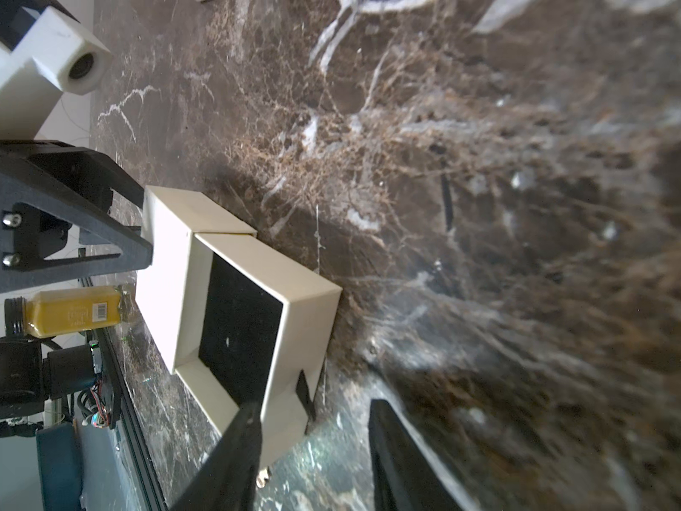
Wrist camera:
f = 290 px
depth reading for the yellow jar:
336 millimeters
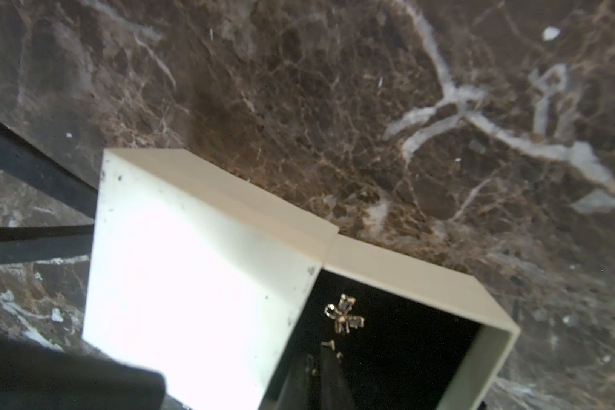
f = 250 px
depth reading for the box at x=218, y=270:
82 millimeters
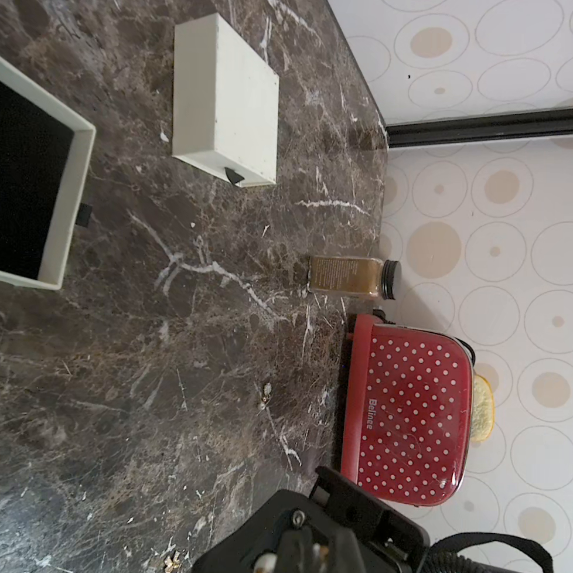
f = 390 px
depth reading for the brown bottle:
446 millimeters
